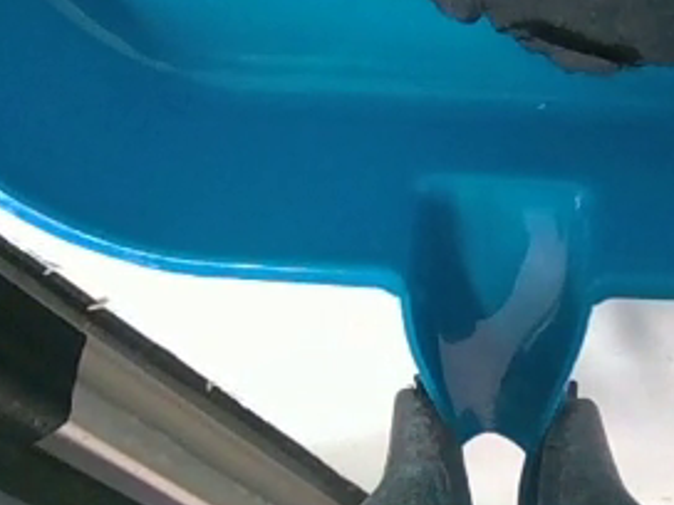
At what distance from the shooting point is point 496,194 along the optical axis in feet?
0.384

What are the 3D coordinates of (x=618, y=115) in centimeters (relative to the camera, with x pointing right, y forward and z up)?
(3.3, 12.1, 1.6)

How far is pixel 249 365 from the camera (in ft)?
0.600

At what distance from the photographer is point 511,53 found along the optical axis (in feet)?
0.389

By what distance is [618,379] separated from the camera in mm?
180

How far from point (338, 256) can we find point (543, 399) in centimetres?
2.9

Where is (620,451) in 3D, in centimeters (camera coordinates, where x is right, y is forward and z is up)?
(5.5, 20.1, -3.9)

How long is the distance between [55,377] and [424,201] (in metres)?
0.108

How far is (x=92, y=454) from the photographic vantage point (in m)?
0.211

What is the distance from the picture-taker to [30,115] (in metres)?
0.114

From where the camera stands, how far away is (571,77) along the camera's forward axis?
12.0cm

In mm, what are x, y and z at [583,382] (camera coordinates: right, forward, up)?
(43, 181, -23)

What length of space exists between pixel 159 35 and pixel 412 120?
2.9 cm

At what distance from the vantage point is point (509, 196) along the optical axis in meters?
0.117

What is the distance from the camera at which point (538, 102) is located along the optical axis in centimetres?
12.3
